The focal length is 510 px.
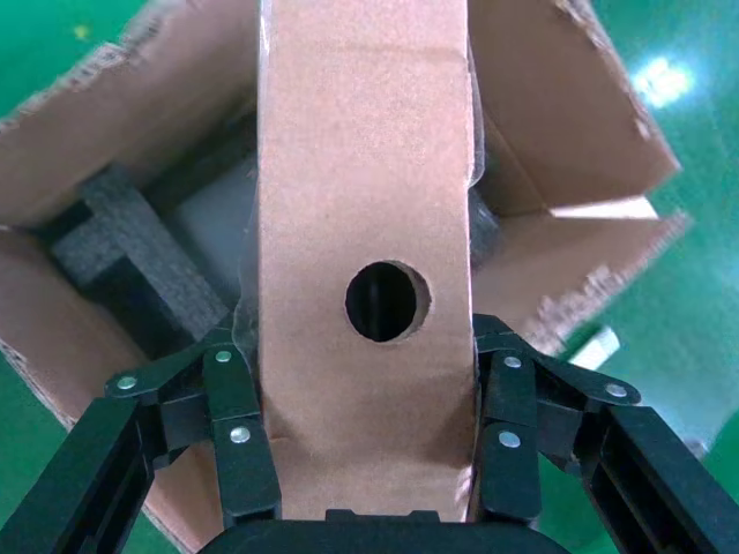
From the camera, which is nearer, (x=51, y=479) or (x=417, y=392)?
(x=51, y=479)

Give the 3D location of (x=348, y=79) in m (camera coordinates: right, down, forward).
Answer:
(-0.005, -0.046, 0.118)

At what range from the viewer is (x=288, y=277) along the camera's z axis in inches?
4.48

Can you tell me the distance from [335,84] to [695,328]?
0.718 metres

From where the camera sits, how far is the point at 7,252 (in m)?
0.321

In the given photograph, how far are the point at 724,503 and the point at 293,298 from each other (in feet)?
0.279

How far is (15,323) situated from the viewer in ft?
0.863

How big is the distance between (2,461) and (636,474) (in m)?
0.577

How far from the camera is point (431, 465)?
119 millimetres

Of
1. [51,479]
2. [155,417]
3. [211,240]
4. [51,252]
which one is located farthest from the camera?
[211,240]

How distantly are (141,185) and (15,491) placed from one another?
334mm

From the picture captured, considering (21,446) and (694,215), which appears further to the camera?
(694,215)

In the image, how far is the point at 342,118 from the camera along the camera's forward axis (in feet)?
0.386

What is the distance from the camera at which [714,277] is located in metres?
0.683

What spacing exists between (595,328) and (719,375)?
0.679 feet

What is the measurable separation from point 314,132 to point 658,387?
2.303ft

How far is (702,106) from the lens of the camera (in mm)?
652

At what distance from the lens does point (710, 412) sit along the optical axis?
704 millimetres

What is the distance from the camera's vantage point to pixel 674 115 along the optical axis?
643mm

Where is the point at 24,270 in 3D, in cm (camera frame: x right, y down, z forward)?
(-23.5, -0.4, 32.3)

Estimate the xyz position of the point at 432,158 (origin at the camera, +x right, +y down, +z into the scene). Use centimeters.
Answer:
(1.5, -2.8, 12.1)

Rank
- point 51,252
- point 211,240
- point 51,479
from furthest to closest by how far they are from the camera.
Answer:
point 211,240 > point 51,252 > point 51,479

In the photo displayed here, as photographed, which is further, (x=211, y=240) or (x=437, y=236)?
(x=211, y=240)
